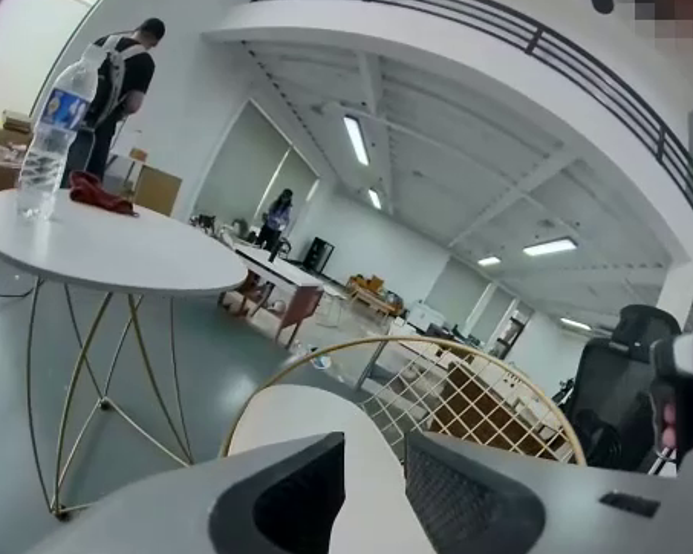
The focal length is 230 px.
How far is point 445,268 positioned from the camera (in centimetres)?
491.8

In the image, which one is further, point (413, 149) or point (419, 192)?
point (419, 192)

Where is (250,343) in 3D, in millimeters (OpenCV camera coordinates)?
(-633, 413, 1413)

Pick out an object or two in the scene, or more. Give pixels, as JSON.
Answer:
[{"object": "clear bottle", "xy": [48, 138]}]

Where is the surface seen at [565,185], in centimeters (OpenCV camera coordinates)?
(227.6, -110.9, 184.3)

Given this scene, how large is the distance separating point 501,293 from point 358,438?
17.600ft

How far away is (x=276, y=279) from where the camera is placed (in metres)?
1.55

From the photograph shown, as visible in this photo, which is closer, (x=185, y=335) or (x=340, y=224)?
(x=185, y=335)

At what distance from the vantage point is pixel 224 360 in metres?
1.13

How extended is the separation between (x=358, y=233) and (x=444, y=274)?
2.18 meters

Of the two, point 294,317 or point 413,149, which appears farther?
point 413,149

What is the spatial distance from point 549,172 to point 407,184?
10.134ft

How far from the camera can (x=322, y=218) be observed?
572.1 cm

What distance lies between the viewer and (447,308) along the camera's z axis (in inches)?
191.78

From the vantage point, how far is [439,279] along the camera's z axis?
4.94 meters

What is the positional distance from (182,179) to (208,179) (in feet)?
2.04

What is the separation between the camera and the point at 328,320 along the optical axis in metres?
3.63

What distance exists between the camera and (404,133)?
297.5 centimetres
